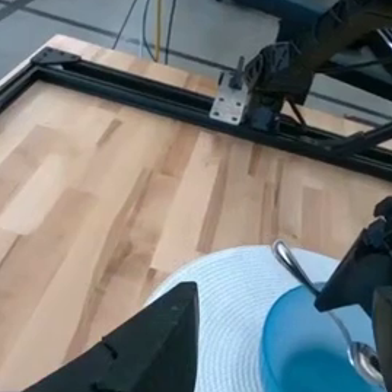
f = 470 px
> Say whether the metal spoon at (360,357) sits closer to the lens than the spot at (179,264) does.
yes
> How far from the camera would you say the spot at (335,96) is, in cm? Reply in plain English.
From the lens, the spot at (335,96) is about 266.9 cm away.
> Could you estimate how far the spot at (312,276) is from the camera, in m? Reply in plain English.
Measured from the camera, the spot at (312,276) is 0.563 m away.
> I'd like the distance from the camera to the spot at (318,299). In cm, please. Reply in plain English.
Along the camera's viewing axis, the spot at (318,299) is 41.2 cm out.
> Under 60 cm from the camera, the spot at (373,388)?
yes
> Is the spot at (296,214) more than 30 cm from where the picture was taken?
yes
